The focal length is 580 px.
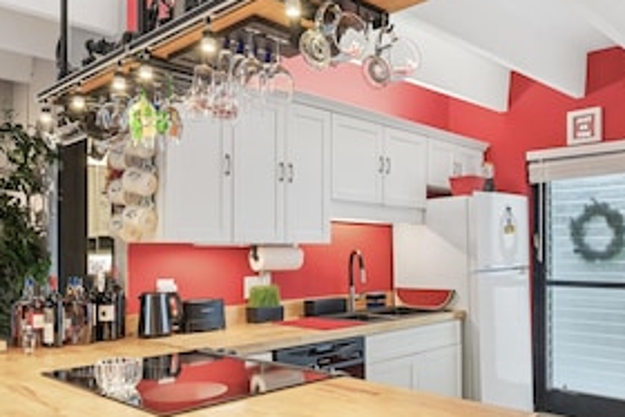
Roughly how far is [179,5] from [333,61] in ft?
1.78

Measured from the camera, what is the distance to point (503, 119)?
470 cm

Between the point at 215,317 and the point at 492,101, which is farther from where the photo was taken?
the point at 492,101

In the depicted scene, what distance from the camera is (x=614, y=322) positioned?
13.2 ft

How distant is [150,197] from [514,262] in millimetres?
2688

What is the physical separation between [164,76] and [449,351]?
2.66 meters

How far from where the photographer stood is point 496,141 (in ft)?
15.6

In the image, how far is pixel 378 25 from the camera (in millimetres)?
1716

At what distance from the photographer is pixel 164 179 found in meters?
3.14

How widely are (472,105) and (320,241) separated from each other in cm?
202

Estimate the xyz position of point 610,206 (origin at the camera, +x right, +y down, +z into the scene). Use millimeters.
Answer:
(2273, -13, 4125)

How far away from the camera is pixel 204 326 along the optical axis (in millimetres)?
3277

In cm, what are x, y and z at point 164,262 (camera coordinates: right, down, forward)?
(-82, 33, 346)

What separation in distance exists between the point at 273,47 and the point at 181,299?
187 cm

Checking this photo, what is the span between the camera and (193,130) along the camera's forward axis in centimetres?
324

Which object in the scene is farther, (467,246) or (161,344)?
(467,246)

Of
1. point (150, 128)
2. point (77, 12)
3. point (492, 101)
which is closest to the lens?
point (150, 128)

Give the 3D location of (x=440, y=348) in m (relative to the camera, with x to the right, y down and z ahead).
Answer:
(0.91, 0.98, 3.85)

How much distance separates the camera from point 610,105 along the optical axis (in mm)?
4050

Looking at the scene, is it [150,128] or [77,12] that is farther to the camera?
[77,12]

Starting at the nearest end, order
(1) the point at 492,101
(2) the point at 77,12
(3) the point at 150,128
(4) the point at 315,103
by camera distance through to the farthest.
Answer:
1. (3) the point at 150,128
2. (2) the point at 77,12
3. (4) the point at 315,103
4. (1) the point at 492,101

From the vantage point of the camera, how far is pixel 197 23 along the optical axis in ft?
6.08

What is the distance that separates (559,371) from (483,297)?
1.04m
